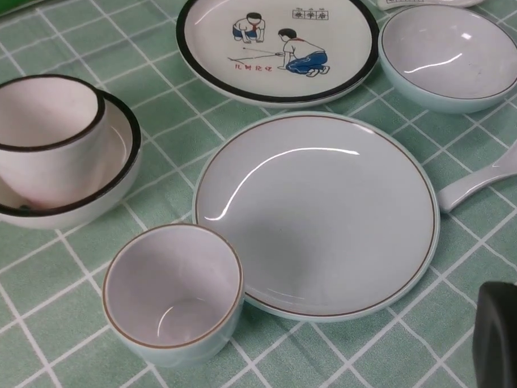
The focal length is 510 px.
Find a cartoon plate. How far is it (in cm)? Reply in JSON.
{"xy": [277, 35], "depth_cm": 50.3}
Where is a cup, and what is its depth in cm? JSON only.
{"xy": [38, 120], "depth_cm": 34.4}
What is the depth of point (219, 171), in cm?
38.8
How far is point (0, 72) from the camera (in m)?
0.445
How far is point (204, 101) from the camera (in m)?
0.452
